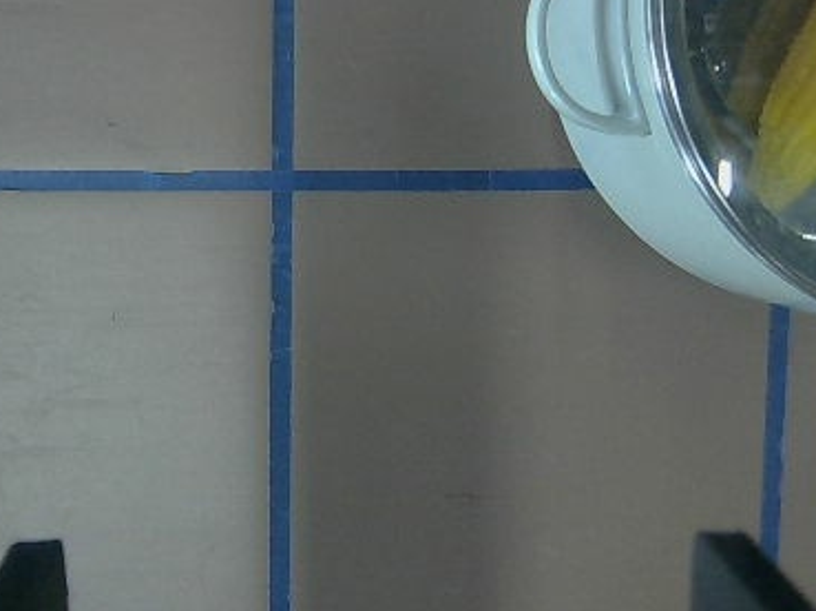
Robot, how far forward along the approach axis is the pot near x=666, y=189 from your fingertips?
0.216 m
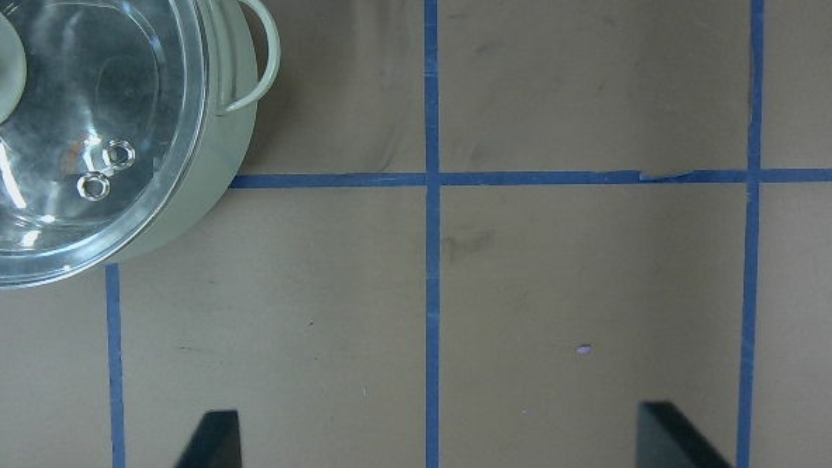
Robot, how far forward along the approach axis is the lid from your fingertips?
0.258 m
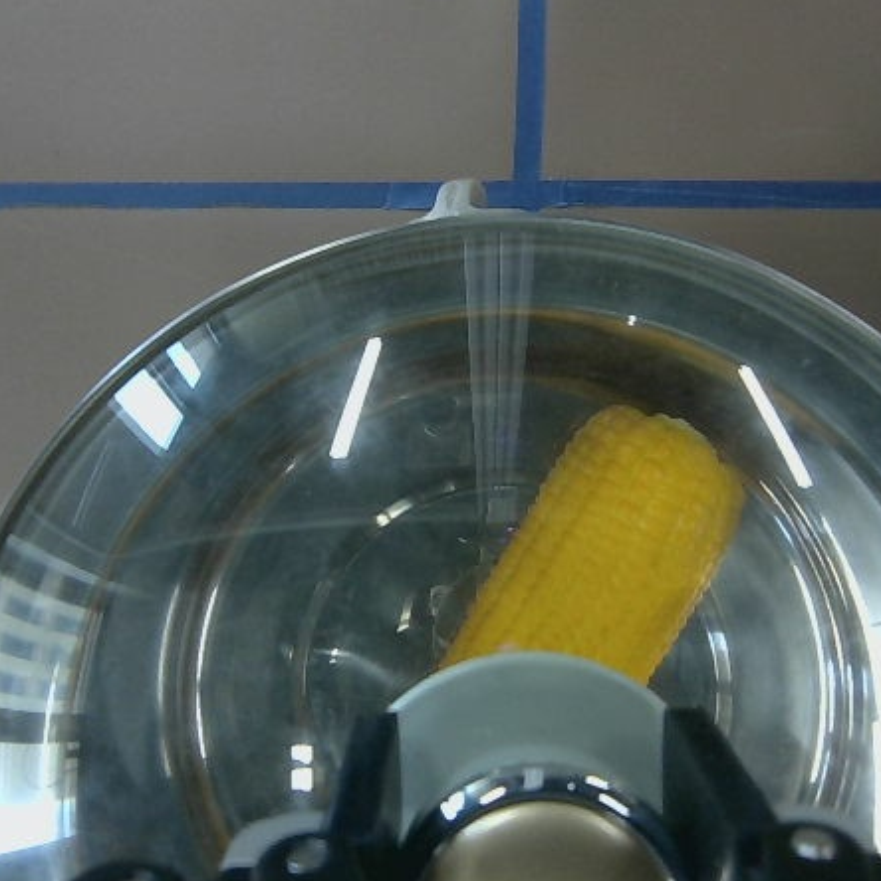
Robot, how far forward along the approach axis is the corn from your fingertips?
0.072 m
